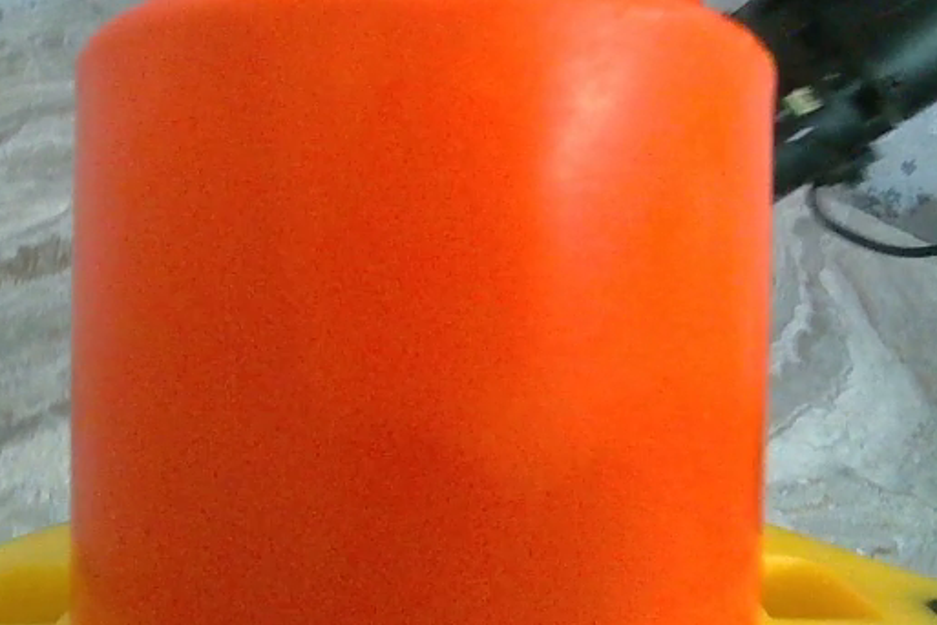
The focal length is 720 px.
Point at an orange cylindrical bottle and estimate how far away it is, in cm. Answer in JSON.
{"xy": [422, 178], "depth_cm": 4.3}
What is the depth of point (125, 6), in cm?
58.9
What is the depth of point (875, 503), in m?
0.38
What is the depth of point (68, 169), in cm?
44.6
